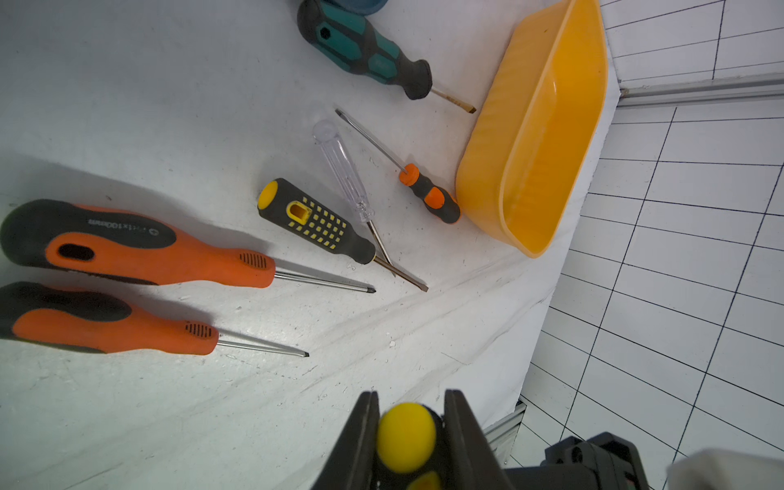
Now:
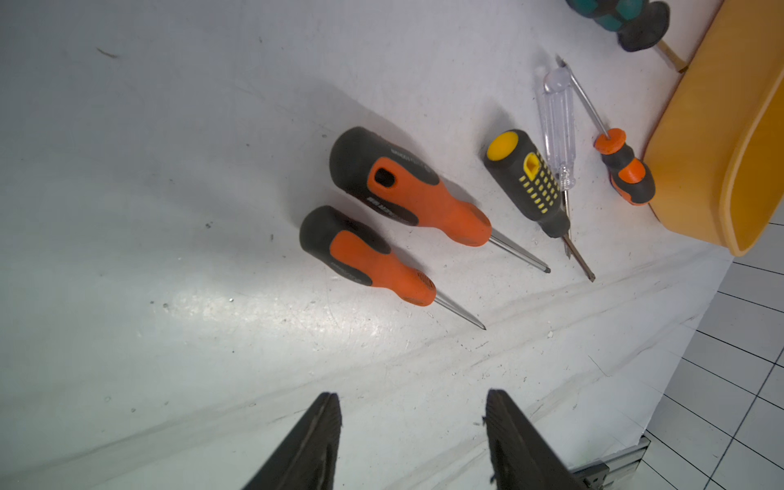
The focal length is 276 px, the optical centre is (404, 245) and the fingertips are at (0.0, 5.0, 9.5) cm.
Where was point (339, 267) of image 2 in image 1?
[44, 344]
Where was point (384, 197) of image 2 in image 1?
[84, 270]
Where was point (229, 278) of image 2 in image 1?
out of view
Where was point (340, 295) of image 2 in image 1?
[88, 363]
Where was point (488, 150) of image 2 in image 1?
[259, 197]
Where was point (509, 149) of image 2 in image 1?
[269, 199]
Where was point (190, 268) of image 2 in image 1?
out of view
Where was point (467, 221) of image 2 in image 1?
[233, 270]
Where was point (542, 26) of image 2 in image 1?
[310, 79]
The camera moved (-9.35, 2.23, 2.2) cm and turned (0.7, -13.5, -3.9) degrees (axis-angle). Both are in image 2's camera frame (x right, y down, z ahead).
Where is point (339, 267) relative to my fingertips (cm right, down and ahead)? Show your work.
Same point in image 1: (44, 344)
Lens distortion: small
Without the rotation = (44, 344) rotated by (-0.7, 13.5, 3.9) degrees = (175, 308)
Disparity in x = 175 − 339 = -164 px
Pixels from centre = 175 − 404 = -229 px
Depth = (focal length × move right − pixels from centre × move ahead) ÷ disparity = (276 × (-9.35) − (-229) × 2.2) ÷ (-164) = (-2580.6 − (-503.8)) ÷ (-164) = -2076.8 ÷ (-164) = 12.7 cm
Right of the camera = (x − centre x) × depth ÷ focal length = (339 − 404) × 12.7 ÷ 276 = -3.0 cm
Down from the camera = (y − centre y) × depth ÷ focal length = (267 − 245) × 12.7 ÷ 276 = 1.0 cm
Offset = (right, down, depth) − fingertips = (-3.0, 1.0, 12.7) − (0.0, 5.0, 9.5) = (-3.0, -4.0, 3.2) cm
Is that point where the fingertips would close? no
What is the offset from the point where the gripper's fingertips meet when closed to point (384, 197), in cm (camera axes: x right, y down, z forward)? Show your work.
Same point in image 1: (84, 270)
Lens distortion: small
Without the rotation = (84, 270) rotated by (-0.7, 13.5, 3.9) degrees = (205, 253)
Disparity in x = 205 − 384 = -179 px
Pixels from centre = 205 − 404 = -199 px
Depth = (focal length × move right − pixels from centre × move ahead) ÷ disparity = (276 × (-9.35) − (-199) × 2.2) ÷ (-179) = (-2580.6 − (-437.8)) ÷ (-179) = -2142.8 ÷ (-179) = 12.0 cm
Right of the camera = (x − centre x) × depth ÷ focal length = (384 − 404) × 12.0 ÷ 276 = -0.9 cm
Down from the camera = (y − centre y) × depth ÷ focal length = (197 − 245) × 12.0 ÷ 276 = -2.1 cm
Offset = (right, down, depth) − fingertips = (-0.9, -2.1, 12.0) − (0.0, 5.0, 9.5) = (-0.9, -7.1, 2.5) cm
Is that point where the fingertips would close? no
